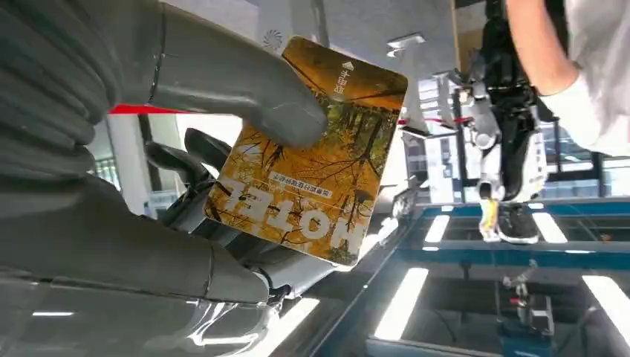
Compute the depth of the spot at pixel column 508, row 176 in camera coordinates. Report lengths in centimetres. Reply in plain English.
The camera is separated from the spot at pixel column 508, row 176 by 176.6 centimetres.
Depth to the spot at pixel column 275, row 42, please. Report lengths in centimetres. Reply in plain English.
The distance from the camera to the spot at pixel column 275, row 42 is 139.1 centimetres.
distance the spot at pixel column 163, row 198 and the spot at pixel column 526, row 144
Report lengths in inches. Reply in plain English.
A string stretched from the spot at pixel column 163, row 198 to the spot at pixel column 526, row 144 would measure 129.6 inches.
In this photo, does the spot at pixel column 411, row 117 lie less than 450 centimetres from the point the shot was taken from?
Yes
